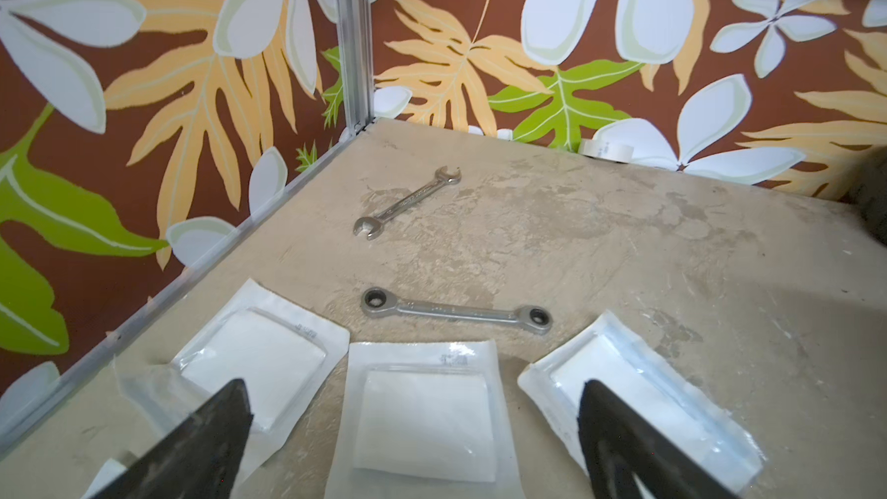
Operator: Say whether the tape roll is less than 0.2m from the pincer tips. Answer in JSON.
Robot: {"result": false}
Operator: Tell me the along-axis distance from the gripper's tips to the white gauze packet at (424, 453). Give it in meters. No need to be exact. Answer in JSON.
Robot: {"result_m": 0.04}
Operator: State the up/down offset of the white gauze packet at (424, 453) from the gripper's pointing line in the gripper frame. Give it in meters. No need to be exact. Answer in JSON. Count up as positive.
Robot: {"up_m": -0.10}
